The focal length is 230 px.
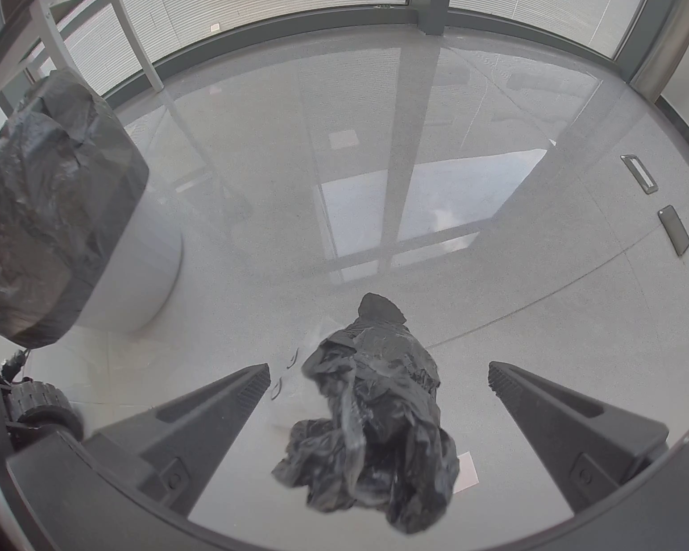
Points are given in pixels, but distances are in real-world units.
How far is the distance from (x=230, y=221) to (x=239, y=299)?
4.13 inches

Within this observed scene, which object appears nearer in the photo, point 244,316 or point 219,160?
point 244,316

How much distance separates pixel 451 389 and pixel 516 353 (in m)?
0.081

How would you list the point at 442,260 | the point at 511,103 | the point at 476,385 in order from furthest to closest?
the point at 511,103 > the point at 442,260 > the point at 476,385

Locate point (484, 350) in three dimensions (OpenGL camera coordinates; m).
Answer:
(0.138, -0.080, -0.202)

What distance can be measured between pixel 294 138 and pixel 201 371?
0.333m

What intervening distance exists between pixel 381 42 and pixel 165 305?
2.424 feet

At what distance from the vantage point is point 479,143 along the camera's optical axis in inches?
11.01

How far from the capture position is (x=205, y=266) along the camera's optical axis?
264 millimetres

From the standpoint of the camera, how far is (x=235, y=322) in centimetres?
24.0

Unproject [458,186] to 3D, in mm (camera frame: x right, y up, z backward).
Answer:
(146, 115, -260)

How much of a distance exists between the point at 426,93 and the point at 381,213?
28.9 cm

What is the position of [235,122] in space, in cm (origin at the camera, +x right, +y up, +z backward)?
(-20.6, 26.9, -34.7)

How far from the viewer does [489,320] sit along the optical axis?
0.210 m

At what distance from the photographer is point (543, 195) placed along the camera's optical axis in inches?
9.56

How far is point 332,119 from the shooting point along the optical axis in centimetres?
32.0

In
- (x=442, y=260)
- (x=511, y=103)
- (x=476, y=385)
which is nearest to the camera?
(x=476, y=385)

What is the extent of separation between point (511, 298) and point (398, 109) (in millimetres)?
336

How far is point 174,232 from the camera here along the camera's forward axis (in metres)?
0.265

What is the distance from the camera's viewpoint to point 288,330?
0.232 meters

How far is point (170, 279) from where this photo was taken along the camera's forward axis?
0.798 ft

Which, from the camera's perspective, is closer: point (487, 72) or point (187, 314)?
point (187, 314)

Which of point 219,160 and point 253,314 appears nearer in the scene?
point 253,314
